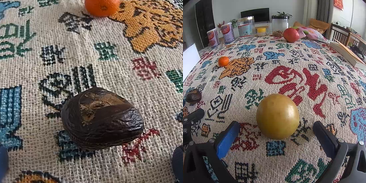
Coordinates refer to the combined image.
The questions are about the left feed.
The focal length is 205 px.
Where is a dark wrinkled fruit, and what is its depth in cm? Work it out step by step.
Pixel: (102, 117)
Edges: (67, 133), (132, 105)
Size in pixels = √((132 − 67)² + (133 − 105)²) = 71 px
Physical size ≈ 3.6 cm
Distance from the camera = focal length × physical size / size in pixels = 205 × 3.6 / 71 = 10.4 cm
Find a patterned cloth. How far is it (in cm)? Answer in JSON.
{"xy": [57, 43], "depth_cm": 17.0}
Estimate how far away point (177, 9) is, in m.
0.207
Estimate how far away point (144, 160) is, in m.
0.110
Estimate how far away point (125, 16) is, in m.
0.193
